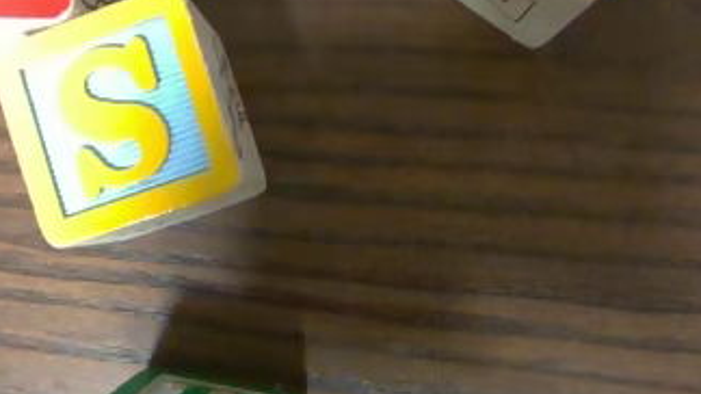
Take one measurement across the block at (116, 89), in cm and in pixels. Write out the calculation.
Actual size ≈ 3.1 cm
Opposite edges: (91, 13), (161, 225)
Apparent size = √((161 − 91)² + (225 − 13)²) = 223 px
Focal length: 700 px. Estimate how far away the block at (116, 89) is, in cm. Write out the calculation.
Distance = focal length × actual size ÷ apparent size = 700 × 3.1 ÷ 223 = 9.7 cm
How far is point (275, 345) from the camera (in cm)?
12.6
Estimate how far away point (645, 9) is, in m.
0.115
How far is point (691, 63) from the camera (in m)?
0.114
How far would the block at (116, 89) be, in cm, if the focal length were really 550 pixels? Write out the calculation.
Distance = focal length × actual size ÷ apparent size = 550 × 3.1 ÷ 223 = 7.6 cm
